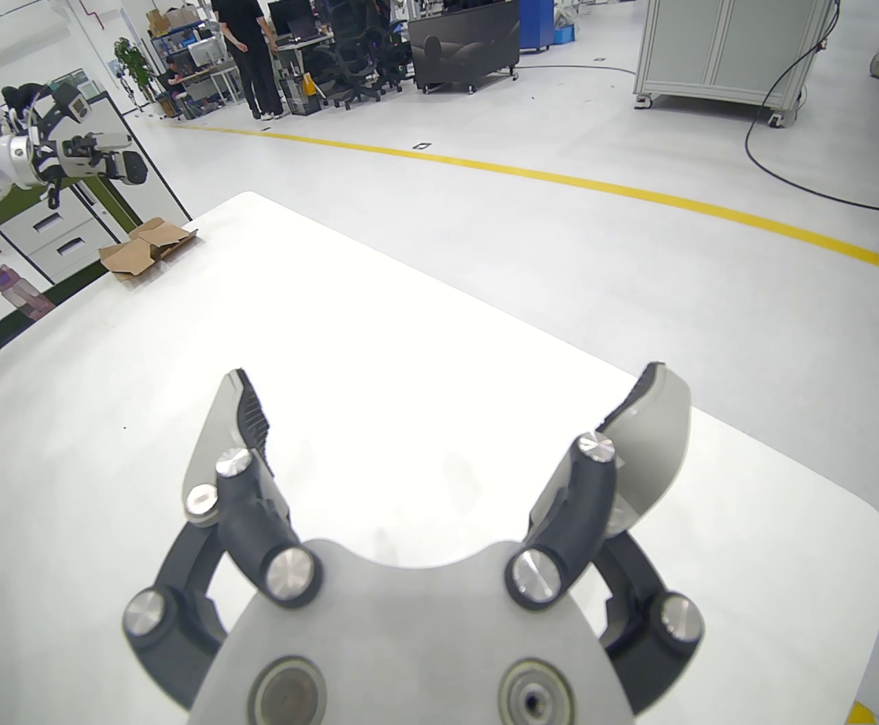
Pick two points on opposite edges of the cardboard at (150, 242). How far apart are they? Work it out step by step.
True size ≈ 14.0 cm
Edges: (107, 268), (178, 227)
Apparent size = √((178 - 107)² + (268 - 227)²) = 82 px
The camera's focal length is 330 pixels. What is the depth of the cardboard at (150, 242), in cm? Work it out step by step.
Distance from the camera = focal length × true size / apparent size = 330 × 14.0 / 82 = 56.3 cm
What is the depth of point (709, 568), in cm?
17.5
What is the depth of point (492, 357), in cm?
30.5
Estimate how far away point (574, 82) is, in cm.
297.8
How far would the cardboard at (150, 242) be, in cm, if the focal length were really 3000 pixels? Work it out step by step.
Distance from the camera = focal length × true size / apparent size = 3000 × 14.0 / 82 = 512.2 cm
